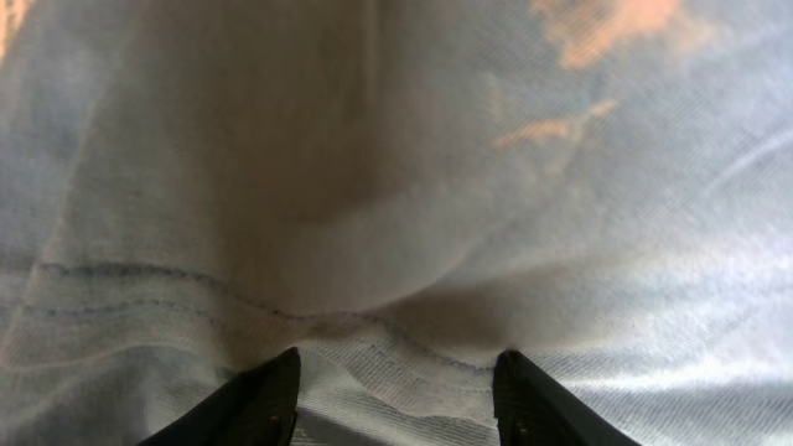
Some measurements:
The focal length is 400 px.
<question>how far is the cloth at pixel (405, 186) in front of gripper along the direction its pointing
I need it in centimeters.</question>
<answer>Around 0.9 centimeters to go.</answer>
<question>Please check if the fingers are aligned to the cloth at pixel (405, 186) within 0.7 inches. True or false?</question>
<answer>false</answer>
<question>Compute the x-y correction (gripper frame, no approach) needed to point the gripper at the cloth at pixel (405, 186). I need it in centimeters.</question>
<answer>Move 0.3 centimeters right and 4.2 centimeters up.</answer>
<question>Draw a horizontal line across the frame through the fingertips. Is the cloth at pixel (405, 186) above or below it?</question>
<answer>In the frame, the cloth at pixel (405, 186) is above the fingertips.</answer>
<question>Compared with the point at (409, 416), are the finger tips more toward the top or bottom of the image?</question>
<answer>The finger tips are closer to the top edge than the point at (409, 416).</answer>
